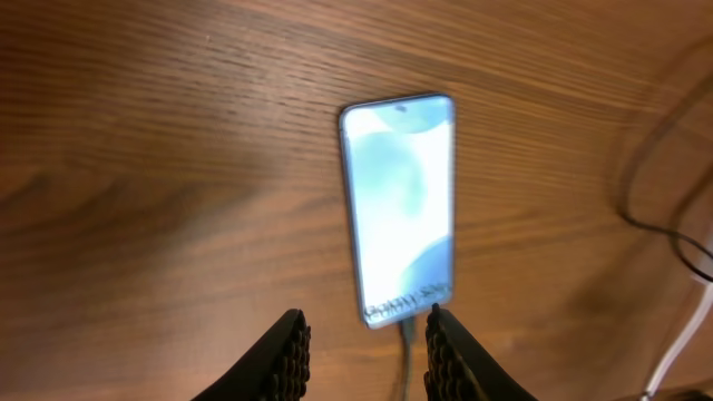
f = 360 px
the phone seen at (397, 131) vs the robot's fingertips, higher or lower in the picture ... Higher
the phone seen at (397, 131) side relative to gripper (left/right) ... Right
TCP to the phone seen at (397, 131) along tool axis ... 14 centimetres
